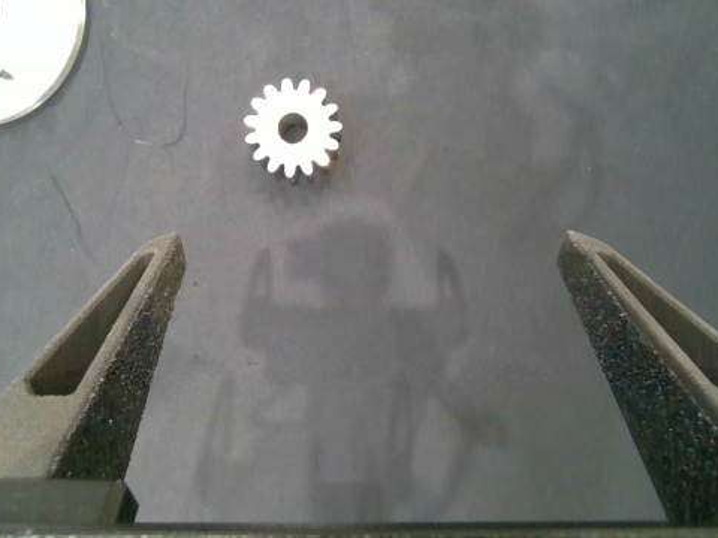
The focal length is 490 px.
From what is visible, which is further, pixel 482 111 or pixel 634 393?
pixel 482 111

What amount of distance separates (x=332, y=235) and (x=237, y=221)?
0.185ft

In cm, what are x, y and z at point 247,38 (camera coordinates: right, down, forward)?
(-6.4, -13.1, 27.1)

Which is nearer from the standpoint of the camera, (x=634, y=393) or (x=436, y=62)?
(x=634, y=393)

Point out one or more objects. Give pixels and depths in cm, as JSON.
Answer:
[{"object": "larger gear", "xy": [292, 129], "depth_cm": 26.8}]

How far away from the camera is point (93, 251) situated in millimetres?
279

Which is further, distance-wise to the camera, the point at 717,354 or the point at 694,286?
the point at 694,286

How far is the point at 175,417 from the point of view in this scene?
0.290m

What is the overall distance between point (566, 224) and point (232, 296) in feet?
0.649

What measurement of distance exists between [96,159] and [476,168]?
221 millimetres

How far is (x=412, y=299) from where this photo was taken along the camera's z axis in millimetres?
287

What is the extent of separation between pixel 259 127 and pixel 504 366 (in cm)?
19.5

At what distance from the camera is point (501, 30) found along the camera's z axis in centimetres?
27.6

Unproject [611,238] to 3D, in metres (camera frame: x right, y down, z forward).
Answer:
(0.144, -0.018, 0.288)

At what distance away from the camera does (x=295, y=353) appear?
28.8 cm

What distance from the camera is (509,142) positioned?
281 mm

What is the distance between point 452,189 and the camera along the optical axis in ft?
0.926

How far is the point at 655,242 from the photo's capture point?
289 millimetres
